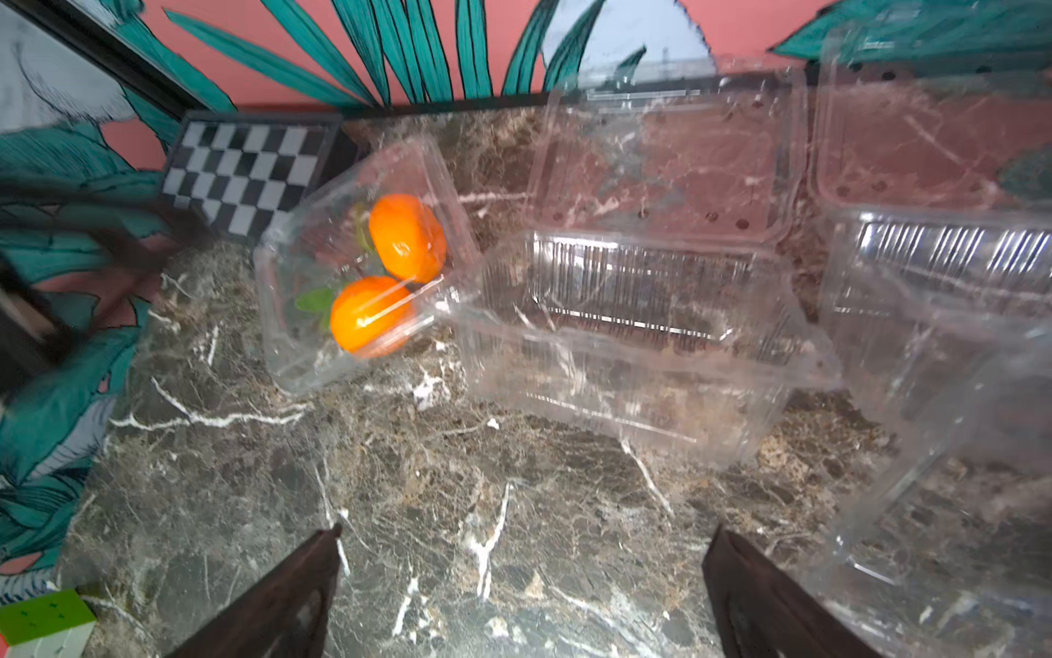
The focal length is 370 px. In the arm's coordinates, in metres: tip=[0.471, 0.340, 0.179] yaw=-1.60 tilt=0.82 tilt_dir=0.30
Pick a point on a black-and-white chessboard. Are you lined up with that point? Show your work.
Black-and-white chessboard: pixel (246, 165)
Going straight down, the gripper lands at: (601, 497)
Gap right in the image ≈ -0.333 m
Gap up in the image ≈ 0.284 m
Image right, in the arm's axes = (cos(yaw), sin(yaw)) = (cos(-1.60), sin(-1.60)) = (-0.029, -1.000)
Image up, in the arm's axes = (-sin(yaw), cos(yaw)) = (1.000, -0.029)
Move = gap right × image right + gap up × image up = -0.333 × (-0.029, -1.000) + 0.284 × (1.000, -0.029) = (0.294, 0.325) m
Goal = tip + move = (0.471, 0.340) + (0.294, 0.325) = (0.765, 0.665) m
Length of the move = √(0.294² + 0.325²) = 0.438 m
Lined up (within 0.02 m)? 0.438 ≥ 0.02, so no
